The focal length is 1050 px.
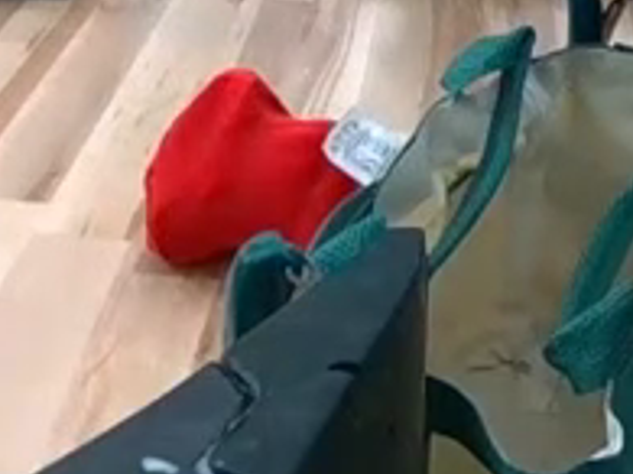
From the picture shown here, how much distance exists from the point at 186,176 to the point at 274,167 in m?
0.040

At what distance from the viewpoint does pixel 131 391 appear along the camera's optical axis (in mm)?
432

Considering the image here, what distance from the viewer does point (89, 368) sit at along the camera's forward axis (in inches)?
17.47

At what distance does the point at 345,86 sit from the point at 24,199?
0.194 meters

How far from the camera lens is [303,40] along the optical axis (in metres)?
0.668

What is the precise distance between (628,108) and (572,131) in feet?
0.067

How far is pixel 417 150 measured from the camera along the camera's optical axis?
326 mm

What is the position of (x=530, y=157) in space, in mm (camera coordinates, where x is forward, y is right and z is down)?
(333, 70, -26)

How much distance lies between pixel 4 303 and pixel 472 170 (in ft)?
0.774

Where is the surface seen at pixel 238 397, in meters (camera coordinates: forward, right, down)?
(0.074, -0.005, 0.011)

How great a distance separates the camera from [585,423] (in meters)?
0.245

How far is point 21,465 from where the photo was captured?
405 millimetres

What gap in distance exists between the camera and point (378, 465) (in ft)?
0.273

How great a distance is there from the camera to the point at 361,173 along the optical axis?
1.439 ft

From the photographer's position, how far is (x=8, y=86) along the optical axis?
61.6cm

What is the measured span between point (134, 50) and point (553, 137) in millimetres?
370

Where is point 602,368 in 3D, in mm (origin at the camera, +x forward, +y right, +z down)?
(234, 65, 30)
